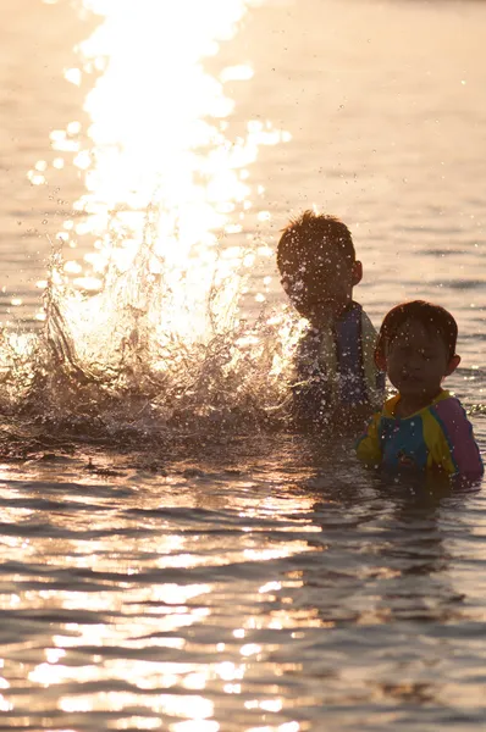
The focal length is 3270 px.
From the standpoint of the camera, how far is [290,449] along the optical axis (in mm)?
17641

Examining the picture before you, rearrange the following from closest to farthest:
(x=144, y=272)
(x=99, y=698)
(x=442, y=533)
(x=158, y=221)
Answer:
1. (x=99, y=698)
2. (x=442, y=533)
3. (x=144, y=272)
4. (x=158, y=221)

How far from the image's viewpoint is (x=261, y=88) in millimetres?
44906

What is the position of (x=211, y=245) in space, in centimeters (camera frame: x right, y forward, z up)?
(-26, 2737, 101)

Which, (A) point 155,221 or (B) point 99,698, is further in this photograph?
(A) point 155,221

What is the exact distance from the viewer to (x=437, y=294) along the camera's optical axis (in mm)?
25828

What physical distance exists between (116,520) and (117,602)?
6.91 feet

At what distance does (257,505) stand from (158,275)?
6.65m

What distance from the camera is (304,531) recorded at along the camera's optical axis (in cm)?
1425

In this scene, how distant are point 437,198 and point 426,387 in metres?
17.1

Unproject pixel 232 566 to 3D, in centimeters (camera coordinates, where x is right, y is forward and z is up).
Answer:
(-4, 1315, -81)

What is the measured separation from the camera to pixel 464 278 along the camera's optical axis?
26.8m

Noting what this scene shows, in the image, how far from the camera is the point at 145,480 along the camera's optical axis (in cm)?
1589

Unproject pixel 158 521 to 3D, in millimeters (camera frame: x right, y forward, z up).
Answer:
(-373, 14367, -684)

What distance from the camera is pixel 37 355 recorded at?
1958 cm

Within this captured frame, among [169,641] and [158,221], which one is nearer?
[169,641]

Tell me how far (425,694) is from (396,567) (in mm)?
2514

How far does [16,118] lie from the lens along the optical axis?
127 feet

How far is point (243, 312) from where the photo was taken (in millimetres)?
24047

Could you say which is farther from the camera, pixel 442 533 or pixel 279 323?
pixel 279 323

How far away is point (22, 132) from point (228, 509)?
73.7 ft

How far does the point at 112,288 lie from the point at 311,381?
9.11ft

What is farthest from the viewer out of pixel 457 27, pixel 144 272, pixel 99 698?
pixel 457 27
